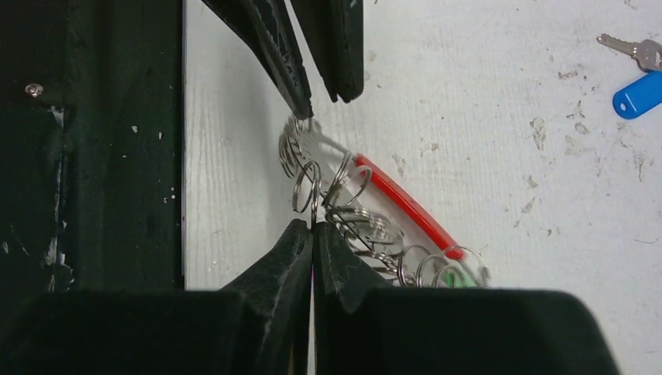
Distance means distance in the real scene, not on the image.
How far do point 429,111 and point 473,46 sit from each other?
5.9 cm

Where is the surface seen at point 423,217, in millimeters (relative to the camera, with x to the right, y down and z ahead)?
(55, 18, 223)

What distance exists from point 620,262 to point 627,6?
0.19 metres

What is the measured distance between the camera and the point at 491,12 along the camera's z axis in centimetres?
25.5

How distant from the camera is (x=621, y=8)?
0.27 metres

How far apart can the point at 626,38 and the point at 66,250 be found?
15.36 inches

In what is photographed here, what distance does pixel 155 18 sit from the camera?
8.54 inches

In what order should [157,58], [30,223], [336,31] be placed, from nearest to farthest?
[336,31] → [30,223] → [157,58]

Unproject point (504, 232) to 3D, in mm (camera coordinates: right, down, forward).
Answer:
(107, 28, 231)

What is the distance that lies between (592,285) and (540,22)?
7.10 inches

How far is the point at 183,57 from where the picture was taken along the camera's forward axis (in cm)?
21.7

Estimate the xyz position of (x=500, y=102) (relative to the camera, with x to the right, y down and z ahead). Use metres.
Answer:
(0.112, -0.056, 0.245)

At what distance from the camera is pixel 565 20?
263 mm

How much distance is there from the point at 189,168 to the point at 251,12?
13.9cm

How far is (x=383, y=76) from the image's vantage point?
0.23m

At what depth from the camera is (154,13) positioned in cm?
21.7

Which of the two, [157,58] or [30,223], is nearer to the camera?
[30,223]

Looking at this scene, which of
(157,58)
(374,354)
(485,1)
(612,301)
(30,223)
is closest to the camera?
(374,354)

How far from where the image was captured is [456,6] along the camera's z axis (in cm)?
25.1

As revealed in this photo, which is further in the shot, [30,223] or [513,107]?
[513,107]

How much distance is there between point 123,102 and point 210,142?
55mm

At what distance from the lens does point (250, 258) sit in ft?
0.68
